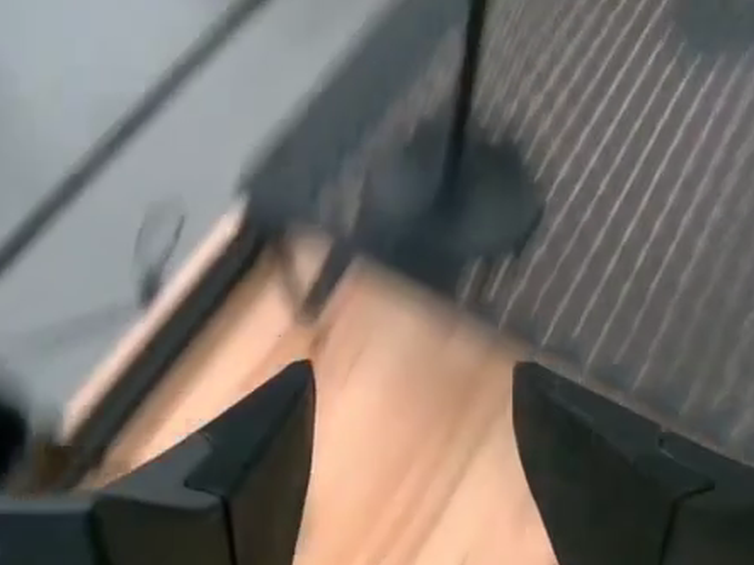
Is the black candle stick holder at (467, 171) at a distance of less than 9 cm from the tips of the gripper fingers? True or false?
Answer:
false
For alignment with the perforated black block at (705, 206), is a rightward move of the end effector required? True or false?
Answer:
true
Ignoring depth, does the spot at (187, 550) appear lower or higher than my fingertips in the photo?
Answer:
lower
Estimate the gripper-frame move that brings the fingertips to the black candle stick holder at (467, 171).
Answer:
2.5 cm to the right; 2.9 cm up; 10.4 cm forward
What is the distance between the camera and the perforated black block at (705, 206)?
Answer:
around 20.1 cm
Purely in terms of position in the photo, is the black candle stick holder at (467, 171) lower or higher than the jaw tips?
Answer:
higher
